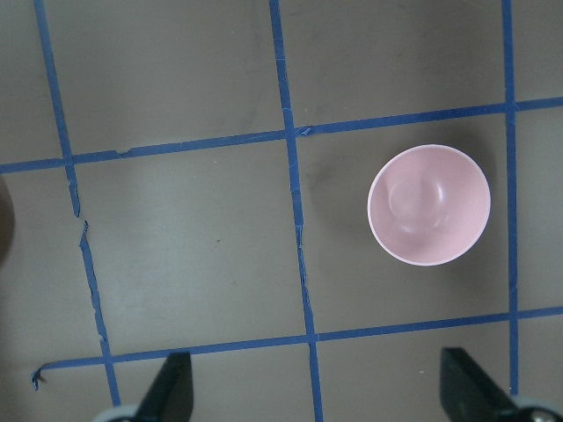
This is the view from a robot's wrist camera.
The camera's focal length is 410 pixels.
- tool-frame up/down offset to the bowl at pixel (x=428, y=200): 4.1 cm up
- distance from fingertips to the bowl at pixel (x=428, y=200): 32.8 cm
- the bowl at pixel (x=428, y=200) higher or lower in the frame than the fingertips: higher
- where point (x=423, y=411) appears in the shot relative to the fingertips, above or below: below
